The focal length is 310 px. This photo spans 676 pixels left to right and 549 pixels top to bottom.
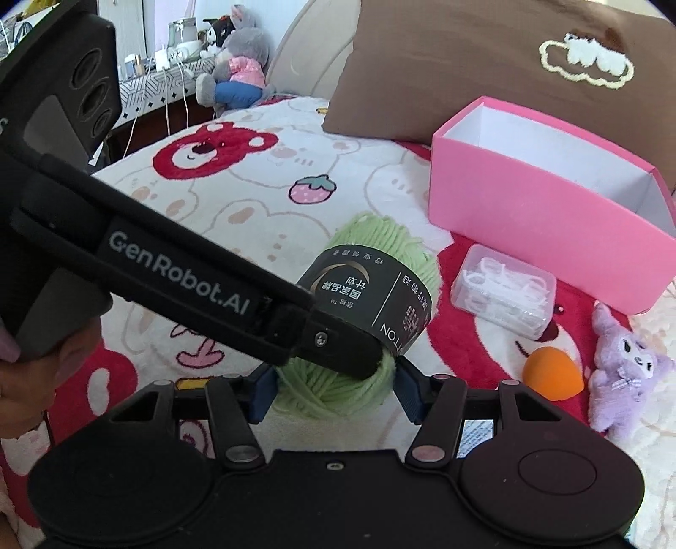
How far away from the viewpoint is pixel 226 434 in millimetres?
64

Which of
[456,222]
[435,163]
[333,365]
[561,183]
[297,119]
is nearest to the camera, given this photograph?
[333,365]

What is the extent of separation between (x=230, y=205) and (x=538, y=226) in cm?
36.2

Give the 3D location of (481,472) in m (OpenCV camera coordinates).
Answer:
(0.028, 0.034, 0.048)

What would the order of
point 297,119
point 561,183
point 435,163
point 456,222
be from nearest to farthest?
1. point 561,183
2. point 435,163
3. point 456,222
4. point 297,119

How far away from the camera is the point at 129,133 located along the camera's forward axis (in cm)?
82.6

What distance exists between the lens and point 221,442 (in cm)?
6.0

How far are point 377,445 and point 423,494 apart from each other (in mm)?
150

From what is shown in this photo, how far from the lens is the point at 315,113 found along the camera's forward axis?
0.612 m

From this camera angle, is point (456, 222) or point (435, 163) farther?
point (456, 222)

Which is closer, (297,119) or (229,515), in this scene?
(229,515)

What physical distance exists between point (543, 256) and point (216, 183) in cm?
43.6

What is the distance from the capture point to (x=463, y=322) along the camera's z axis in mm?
247

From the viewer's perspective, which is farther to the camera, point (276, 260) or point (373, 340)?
point (276, 260)

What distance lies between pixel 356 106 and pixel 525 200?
37.3 centimetres

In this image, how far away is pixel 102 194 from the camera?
4.9 centimetres

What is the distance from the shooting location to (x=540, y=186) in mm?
223

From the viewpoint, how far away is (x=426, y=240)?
1.053ft

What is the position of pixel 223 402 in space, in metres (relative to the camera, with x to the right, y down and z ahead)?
(-0.030, 0.030, 0.078)

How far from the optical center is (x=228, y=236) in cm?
34.2

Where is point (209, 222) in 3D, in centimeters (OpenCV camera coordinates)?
(-15.5, -8.7, 36.2)

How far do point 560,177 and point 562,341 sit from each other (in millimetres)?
142

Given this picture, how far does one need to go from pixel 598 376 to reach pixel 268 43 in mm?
1249
